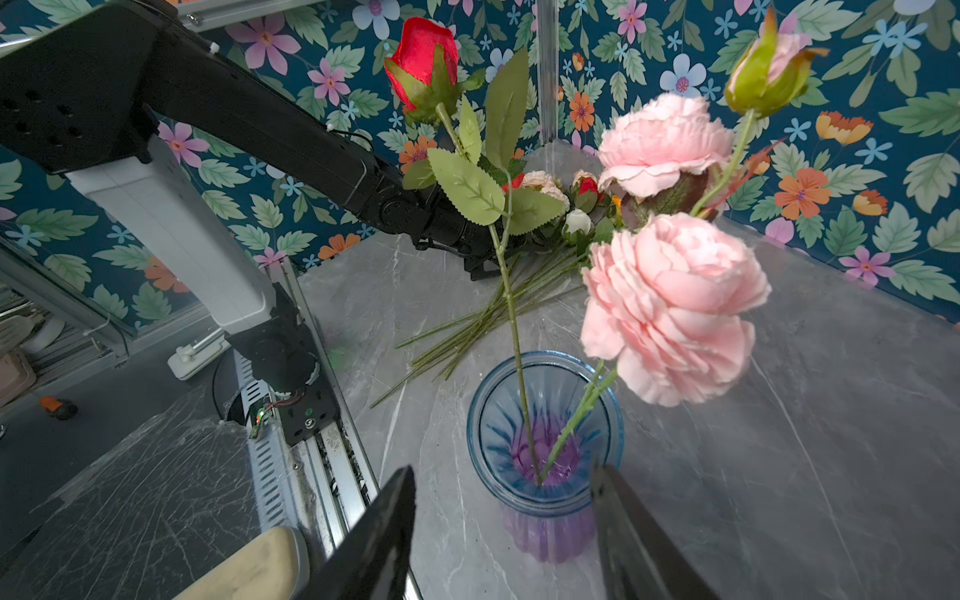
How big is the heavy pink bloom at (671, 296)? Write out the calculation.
Real size ≈ 7.4 cm
Opposite edges: (641, 398), (695, 218)
Size in the image = √((695 − 641)² + (398 − 218)²) = 188 px
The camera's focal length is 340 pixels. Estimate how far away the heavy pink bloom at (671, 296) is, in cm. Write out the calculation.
Depth = focal length × real size / size in the image = 340 × 7.4 / 188 = 13.4 cm
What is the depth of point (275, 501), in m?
0.41
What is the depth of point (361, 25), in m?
0.60
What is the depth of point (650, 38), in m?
0.63
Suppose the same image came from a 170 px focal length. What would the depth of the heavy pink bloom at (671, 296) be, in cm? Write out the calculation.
Depth = focal length × real size / size in the image = 170 × 7.4 / 188 = 6.7 cm
